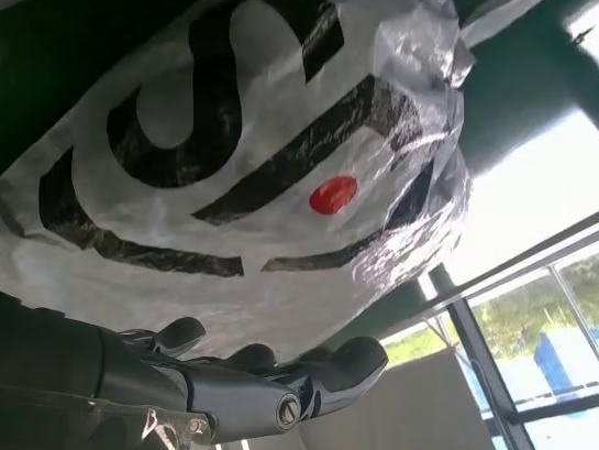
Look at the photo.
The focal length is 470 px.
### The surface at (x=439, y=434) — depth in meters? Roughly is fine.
2.8 m

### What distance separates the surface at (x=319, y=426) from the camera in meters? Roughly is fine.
3.4 m

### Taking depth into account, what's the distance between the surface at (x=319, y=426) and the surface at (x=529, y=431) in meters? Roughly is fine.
1.3 m

